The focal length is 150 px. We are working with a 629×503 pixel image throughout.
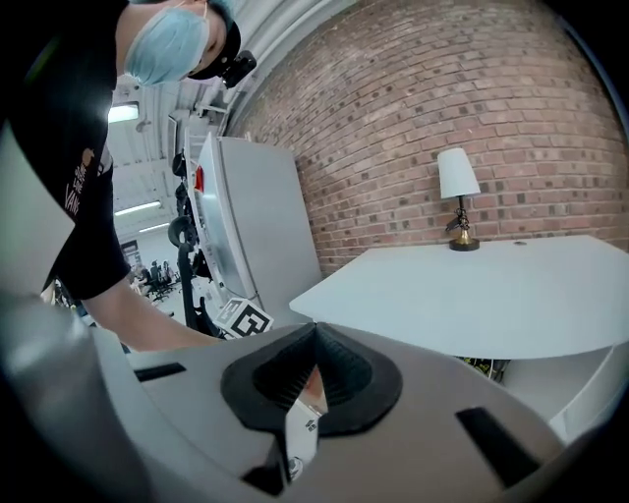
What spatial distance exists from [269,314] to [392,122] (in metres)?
1.187

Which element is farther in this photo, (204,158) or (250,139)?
(250,139)

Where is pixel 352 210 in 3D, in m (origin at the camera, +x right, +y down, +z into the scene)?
(0.216, -0.212, 0.853)

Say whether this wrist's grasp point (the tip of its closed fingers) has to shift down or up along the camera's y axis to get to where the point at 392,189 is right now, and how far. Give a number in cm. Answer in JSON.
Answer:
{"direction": "up", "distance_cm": 34.1}

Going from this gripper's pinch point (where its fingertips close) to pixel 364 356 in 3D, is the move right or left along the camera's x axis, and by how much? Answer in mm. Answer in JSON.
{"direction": "right", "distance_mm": 29}

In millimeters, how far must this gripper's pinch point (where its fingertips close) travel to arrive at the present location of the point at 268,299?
724

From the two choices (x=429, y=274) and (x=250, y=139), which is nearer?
(x=429, y=274)

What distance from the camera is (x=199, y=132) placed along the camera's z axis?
1358 mm

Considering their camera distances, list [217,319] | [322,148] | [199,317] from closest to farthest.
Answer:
[217,319]
[199,317]
[322,148]

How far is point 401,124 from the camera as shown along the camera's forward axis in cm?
53.5

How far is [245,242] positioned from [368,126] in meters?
0.879

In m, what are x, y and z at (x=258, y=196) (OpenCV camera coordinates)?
(-0.306, -0.264, 0.742)

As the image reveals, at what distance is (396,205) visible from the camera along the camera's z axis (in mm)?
682

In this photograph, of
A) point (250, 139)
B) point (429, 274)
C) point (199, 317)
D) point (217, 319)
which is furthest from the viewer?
point (250, 139)

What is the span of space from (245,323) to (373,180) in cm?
81.5

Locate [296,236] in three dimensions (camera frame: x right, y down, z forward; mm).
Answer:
(-124, -63, 925)

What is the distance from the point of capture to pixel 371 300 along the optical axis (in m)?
0.354

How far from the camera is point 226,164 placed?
1.990 ft

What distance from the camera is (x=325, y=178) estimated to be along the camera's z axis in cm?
90.6

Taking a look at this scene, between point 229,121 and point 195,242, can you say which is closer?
point 195,242

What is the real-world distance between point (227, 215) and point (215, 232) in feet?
0.710

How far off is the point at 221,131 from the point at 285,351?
2492 mm

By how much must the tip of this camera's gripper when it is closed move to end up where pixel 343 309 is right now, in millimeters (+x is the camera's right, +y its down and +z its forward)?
(74, 103, 235)

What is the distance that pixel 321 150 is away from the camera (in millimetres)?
862

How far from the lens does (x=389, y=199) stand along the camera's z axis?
69.7 cm

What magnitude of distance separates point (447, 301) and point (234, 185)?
0.895 meters

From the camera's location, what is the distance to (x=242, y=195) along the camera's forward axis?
0.671 m
